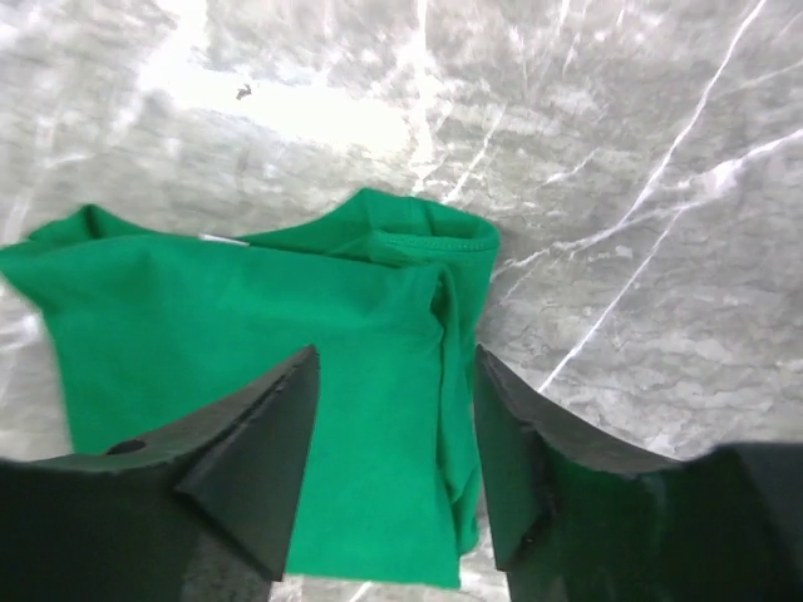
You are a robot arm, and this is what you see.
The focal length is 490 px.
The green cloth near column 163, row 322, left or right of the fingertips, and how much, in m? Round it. 0.12 m left
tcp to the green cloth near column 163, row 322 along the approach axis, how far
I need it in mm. approximately 65 mm
